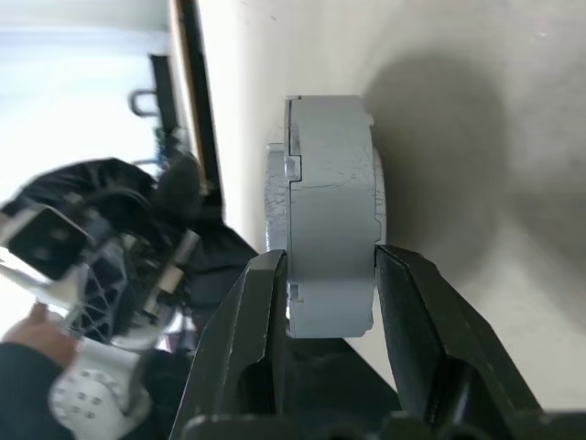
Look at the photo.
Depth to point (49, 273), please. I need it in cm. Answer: 21.3
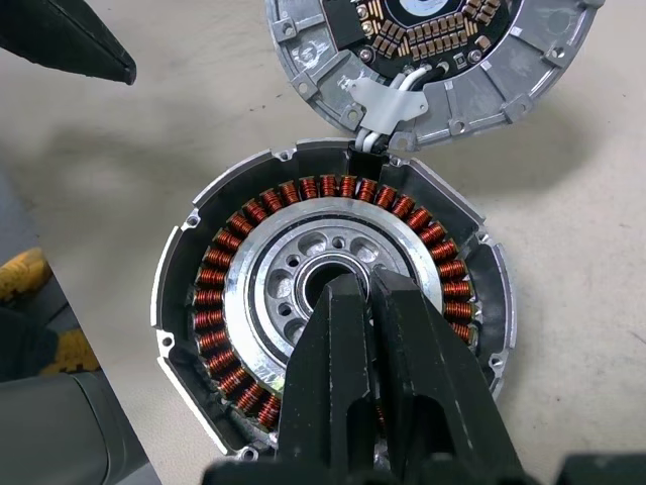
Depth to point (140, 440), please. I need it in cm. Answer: 11.9
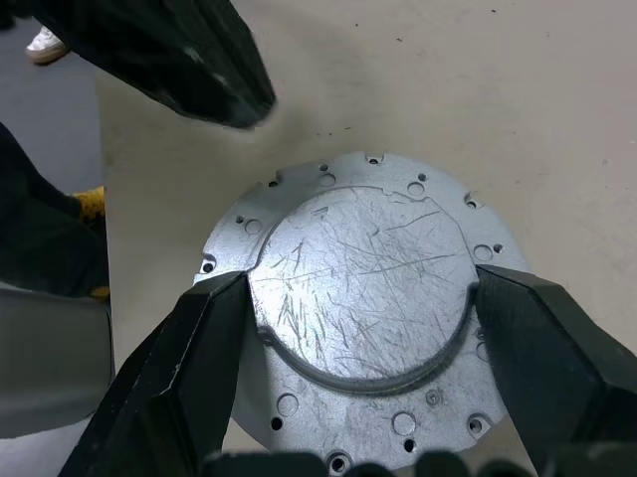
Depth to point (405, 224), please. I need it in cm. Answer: 10.3
